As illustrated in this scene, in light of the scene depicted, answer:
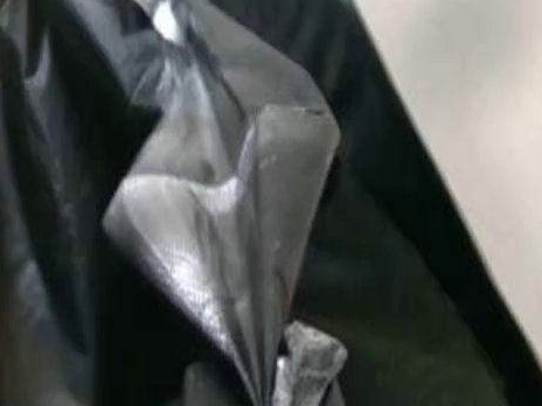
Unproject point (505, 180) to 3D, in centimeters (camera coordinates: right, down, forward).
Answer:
(14.9, -1.0, 38.7)

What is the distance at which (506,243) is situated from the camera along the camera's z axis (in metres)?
0.394

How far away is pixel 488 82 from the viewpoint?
1.242 ft

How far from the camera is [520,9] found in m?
0.370

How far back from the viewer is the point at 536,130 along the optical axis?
37.9cm

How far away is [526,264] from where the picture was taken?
1.293ft

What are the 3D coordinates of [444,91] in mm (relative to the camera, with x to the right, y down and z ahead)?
(109, -52, 384)

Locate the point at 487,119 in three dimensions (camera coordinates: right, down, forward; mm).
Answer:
(135, -38, 382)

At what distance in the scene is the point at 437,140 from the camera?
15.35 inches

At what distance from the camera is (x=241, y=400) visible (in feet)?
0.354

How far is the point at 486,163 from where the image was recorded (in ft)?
1.269

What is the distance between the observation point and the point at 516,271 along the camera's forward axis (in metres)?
0.396
